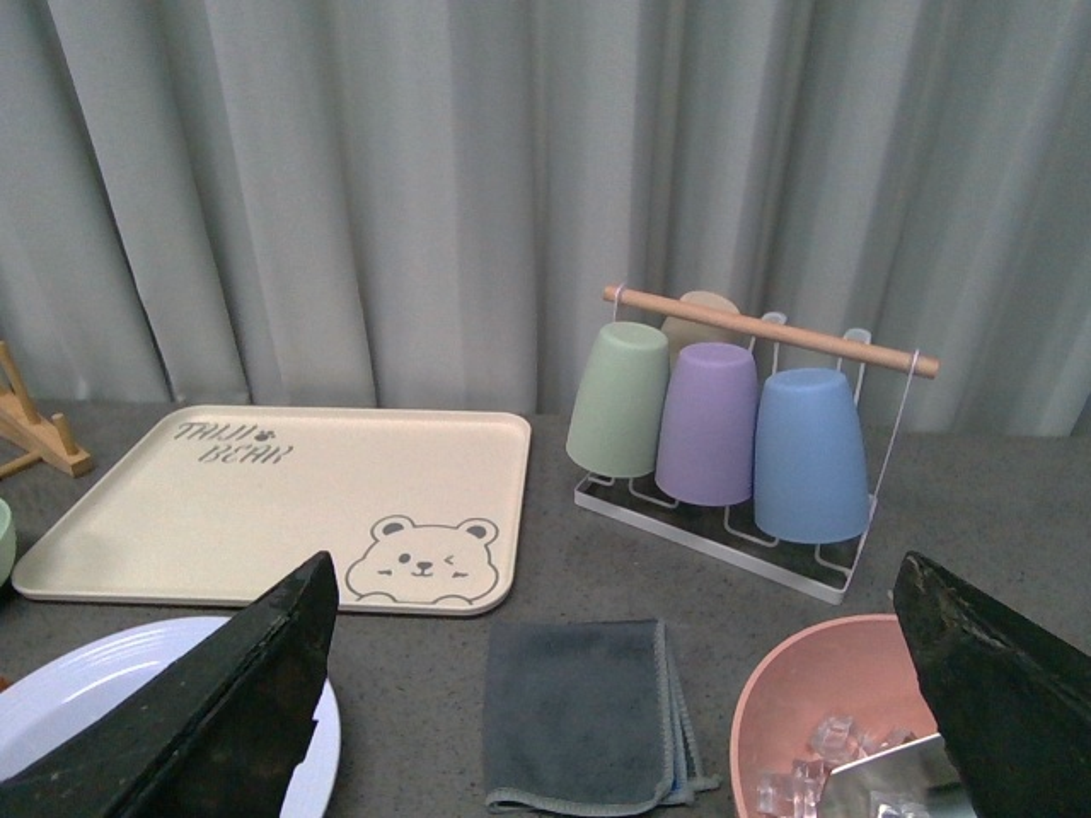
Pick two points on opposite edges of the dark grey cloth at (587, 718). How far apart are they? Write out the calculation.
True size ≈ 12.3 cm
Edges: (484, 720), (687, 717)
Size in the image = √((687 - 484)² + (720 - 717)²) = 203 px
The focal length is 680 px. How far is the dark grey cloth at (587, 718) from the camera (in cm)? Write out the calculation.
Depth = focal length × true size / size in the image = 680 × 12.3 / 203 = 41.2 cm
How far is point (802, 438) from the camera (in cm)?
44.8
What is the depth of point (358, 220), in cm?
66.0
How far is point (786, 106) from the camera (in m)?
0.61
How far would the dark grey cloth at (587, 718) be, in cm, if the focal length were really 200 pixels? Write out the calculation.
Depth = focal length × true size / size in the image = 200 × 12.3 / 203 = 12.1 cm
